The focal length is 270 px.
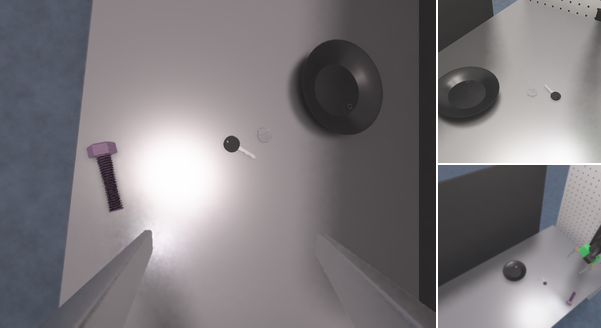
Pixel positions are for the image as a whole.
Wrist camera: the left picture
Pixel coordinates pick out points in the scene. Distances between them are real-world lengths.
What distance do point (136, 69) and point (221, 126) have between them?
14.8cm

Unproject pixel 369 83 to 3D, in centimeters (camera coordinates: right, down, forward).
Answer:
(27.6, -14.7, 48.5)

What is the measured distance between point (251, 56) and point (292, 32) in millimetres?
93

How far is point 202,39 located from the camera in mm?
416

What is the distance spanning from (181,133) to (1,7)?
3.091 feet

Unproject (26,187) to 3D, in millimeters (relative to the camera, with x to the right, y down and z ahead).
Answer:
(-620, 76, 867)

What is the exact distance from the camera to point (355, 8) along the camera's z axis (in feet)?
1.655

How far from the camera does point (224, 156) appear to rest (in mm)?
414

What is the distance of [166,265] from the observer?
0.379m

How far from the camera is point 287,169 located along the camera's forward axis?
442 millimetres

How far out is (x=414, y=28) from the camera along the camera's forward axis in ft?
1.783

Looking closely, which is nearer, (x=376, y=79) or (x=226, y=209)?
(x=226, y=209)

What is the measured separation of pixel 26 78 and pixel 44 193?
15.12 inches

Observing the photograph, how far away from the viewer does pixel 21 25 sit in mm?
892

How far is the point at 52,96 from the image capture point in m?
0.904

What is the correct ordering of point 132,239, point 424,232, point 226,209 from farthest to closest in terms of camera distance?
point 424,232, point 226,209, point 132,239

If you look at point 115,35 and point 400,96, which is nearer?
point 115,35
